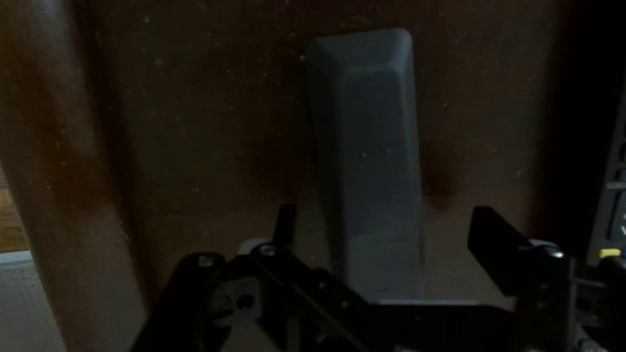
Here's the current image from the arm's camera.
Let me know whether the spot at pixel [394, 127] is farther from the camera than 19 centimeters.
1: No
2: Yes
1
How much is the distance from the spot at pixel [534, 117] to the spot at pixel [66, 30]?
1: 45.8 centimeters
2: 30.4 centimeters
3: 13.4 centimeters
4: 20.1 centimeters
4
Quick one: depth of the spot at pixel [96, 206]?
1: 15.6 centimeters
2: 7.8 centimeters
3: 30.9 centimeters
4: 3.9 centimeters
1
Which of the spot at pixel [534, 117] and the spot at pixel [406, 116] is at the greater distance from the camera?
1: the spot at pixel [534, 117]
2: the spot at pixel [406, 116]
1
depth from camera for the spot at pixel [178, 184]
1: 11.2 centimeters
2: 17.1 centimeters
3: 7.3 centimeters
2
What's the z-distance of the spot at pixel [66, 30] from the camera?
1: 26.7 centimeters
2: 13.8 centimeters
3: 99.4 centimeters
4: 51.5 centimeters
2
